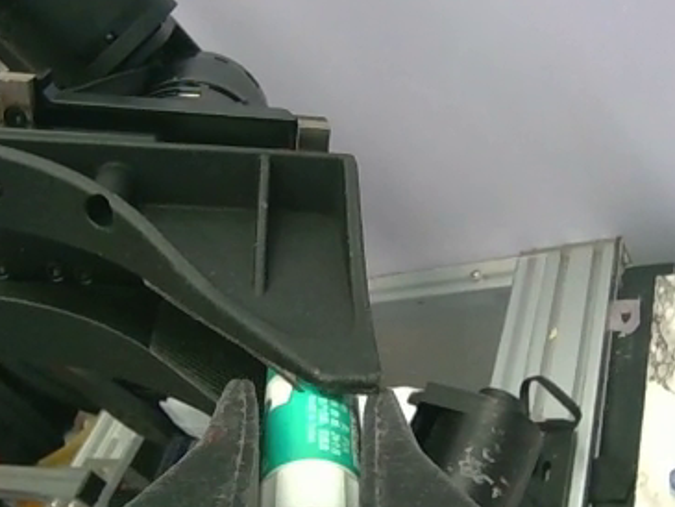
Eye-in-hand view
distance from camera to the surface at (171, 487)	9 cm.
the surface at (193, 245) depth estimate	18 cm.
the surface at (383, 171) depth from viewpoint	67 cm.
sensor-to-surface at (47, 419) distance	176 cm.
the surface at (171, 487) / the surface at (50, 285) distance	12 cm.
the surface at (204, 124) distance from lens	20 cm.
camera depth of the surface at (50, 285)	20 cm.
